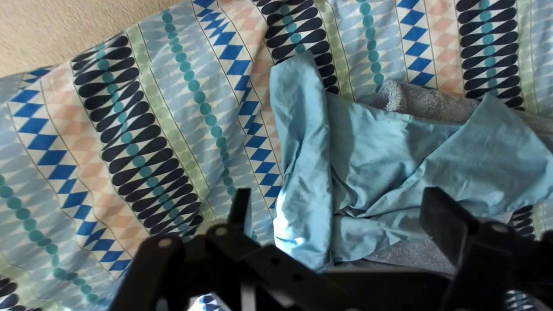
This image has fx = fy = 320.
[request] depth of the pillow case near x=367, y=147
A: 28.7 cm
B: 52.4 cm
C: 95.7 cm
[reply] B
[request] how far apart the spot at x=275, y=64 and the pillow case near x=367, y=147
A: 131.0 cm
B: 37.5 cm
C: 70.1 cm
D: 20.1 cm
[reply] D
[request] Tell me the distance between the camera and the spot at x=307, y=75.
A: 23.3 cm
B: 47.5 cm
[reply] B
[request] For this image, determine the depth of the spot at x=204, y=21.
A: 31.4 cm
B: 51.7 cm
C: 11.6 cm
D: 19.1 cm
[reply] B
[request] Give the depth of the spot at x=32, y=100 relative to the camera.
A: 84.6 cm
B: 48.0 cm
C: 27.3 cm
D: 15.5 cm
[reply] B
